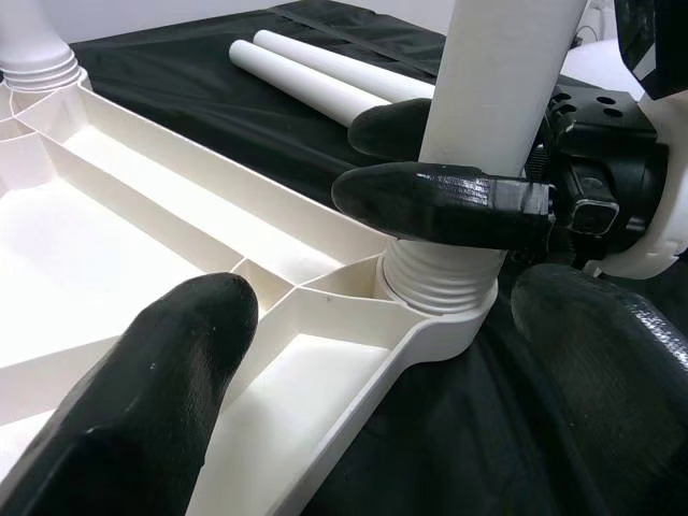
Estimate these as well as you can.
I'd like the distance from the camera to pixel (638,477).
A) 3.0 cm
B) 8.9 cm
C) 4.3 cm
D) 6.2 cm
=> D
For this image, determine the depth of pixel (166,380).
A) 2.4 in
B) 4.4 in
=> A
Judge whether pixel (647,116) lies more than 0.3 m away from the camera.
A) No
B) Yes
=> A
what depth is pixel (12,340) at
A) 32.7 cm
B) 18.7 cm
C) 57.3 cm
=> B
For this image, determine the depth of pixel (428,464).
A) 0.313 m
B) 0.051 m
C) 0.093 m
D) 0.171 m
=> D
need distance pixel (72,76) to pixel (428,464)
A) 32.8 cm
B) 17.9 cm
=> A
